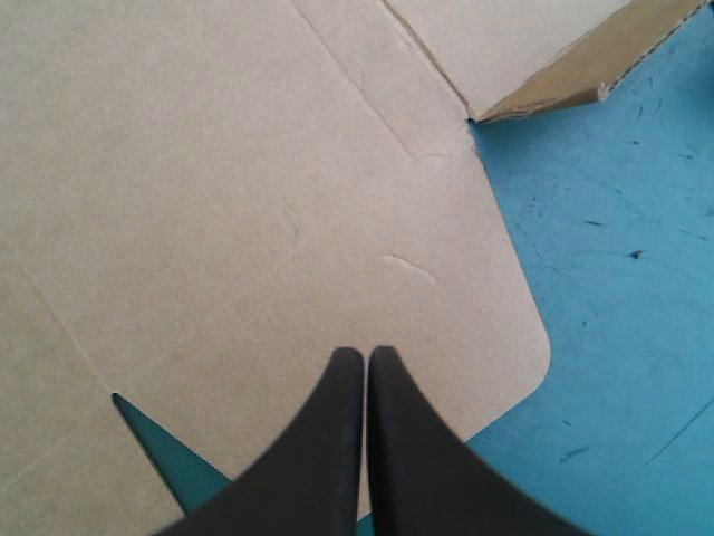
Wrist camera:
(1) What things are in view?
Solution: A piece of unfolded cardboard lies on a scuffed blue surface, with two dark gripper fingers at the bottom edge.
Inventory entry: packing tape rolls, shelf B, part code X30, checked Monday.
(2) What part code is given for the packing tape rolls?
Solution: X30
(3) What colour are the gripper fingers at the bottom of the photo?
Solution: Dark grey or black
(4) What's the distance from the claw tips to the box seen at (224,169) (millimetres)? No need to be exact.
Solution: roughly 128 millimetres
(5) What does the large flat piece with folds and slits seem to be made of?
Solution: Brown cardboard
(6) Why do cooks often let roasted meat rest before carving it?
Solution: Resting lets the juices settle back through the meat, so less runs out when it is cut.
